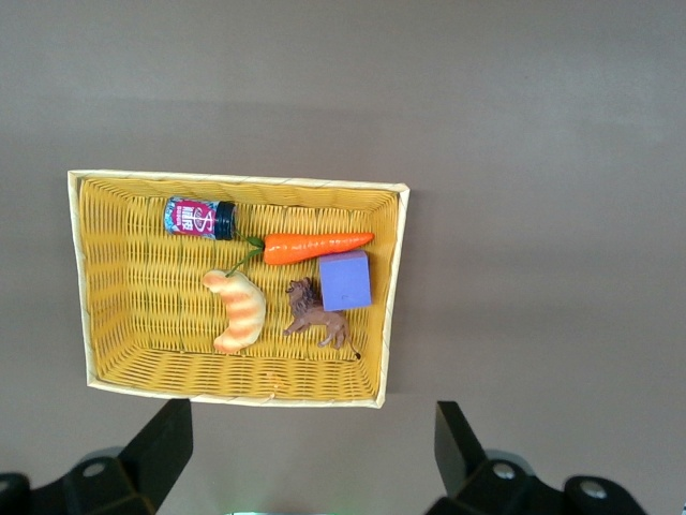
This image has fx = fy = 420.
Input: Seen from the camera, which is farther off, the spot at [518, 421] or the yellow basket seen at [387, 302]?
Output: It's the spot at [518, 421].
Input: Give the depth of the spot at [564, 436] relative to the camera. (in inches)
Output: 25 in, roughly.
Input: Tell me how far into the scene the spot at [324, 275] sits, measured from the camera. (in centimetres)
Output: Maybe 50 cm.
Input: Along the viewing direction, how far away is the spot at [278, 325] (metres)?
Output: Roughly 0.58 m from the viewpoint.
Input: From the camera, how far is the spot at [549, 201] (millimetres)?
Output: The spot at [549, 201] sits about 544 mm away.
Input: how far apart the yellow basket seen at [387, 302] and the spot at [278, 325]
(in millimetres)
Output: They're about 167 mm apart.
